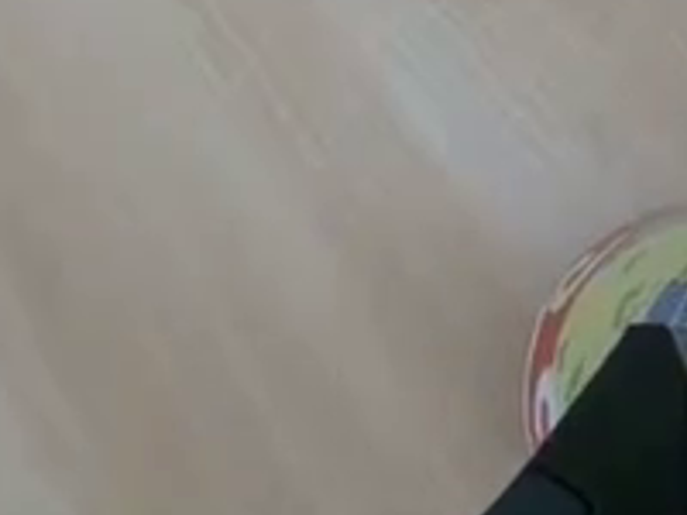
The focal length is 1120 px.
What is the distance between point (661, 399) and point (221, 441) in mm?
126

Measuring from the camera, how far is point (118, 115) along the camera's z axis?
202mm

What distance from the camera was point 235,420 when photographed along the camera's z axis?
0.653ft

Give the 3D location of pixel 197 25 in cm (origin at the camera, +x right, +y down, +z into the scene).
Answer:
(-2.4, -4.1, 20.0)

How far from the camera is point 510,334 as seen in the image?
0.194m

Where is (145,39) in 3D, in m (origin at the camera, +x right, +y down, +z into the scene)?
(-0.033, -0.038, 0.201)

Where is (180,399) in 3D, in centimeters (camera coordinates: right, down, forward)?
(-2.6, 2.4, 20.0)

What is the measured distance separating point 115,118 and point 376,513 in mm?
81

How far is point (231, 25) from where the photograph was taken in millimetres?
200

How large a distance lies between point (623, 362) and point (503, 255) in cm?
10.4

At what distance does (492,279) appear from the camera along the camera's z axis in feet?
0.637

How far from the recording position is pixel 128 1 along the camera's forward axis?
0.662 ft

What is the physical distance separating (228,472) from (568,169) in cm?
7.8

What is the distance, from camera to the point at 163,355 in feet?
0.658

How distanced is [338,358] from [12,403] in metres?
0.055

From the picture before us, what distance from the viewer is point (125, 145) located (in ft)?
0.662

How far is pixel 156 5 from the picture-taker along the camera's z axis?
20.1 centimetres

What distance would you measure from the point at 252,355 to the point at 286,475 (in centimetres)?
2.1
